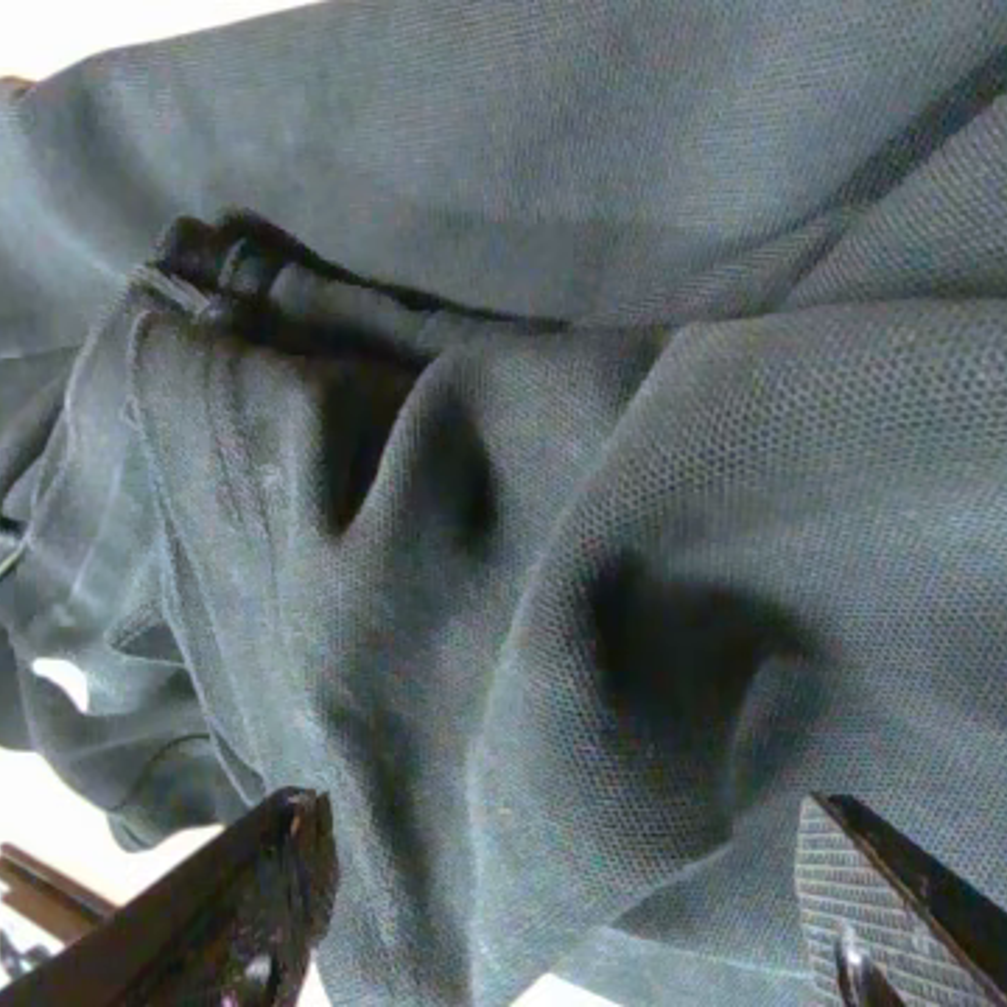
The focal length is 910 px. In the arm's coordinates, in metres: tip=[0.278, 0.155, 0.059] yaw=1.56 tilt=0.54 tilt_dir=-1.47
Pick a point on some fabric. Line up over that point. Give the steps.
Fabric: pixel (1005, 261)
Spot straight below the gripper: (779, 555)
Error right in the picture ≈ 0.022 m
Error up in the picture ≈ 0.048 m
Picture right, in the arm's axes = (cos(yaw), sin(yaw)) = (cos(1.56), sin(1.56)) = (0.011, 1.000)
Picture up, in the arm's axes = (-sin(yaw), cos(yaw)) = (-1.000, 0.011)
Move = error right × picture right + error up × picture up = 0.022 × (0.011, 1.000) + 0.048 × (-1.000, 0.011) = (-0.048, 0.023) m
Goal = tip + move = (0.278, 0.155) + (-0.048, 0.023) = (0.230, 0.178) m
Distance to move = √((-0.048)² + 0.023²) = 0.053 m
Lined up to begin with (within 0.02 m)? 0.053 ≥ 0.02, so no
